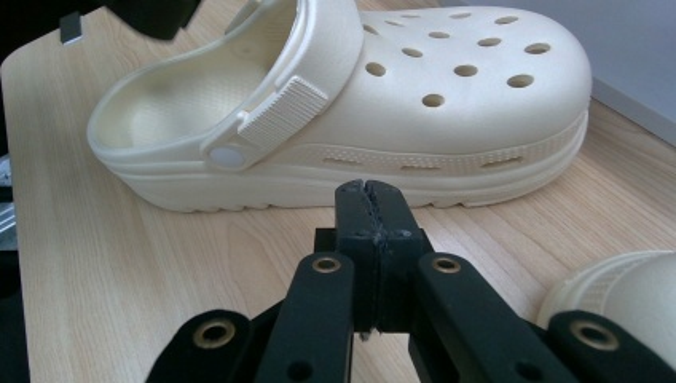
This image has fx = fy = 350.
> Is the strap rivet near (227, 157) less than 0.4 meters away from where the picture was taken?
yes
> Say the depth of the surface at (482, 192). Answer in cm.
The distance from the camera to the surface at (482, 192) is 17.6 centimeters.
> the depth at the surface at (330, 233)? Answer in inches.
From the viewpoint of this photo, the surface at (330, 233) is 3.7 inches away.
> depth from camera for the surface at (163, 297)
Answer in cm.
Looking through the camera, the surface at (163, 297) is about 19.0 centimeters away.
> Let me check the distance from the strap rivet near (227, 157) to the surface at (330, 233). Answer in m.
The segment joining the strap rivet near (227, 157) and the surface at (330, 233) has a length of 0.094 meters.
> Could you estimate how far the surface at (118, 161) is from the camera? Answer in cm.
The surface at (118, 161) is at a depth of 17.8 centimeters.
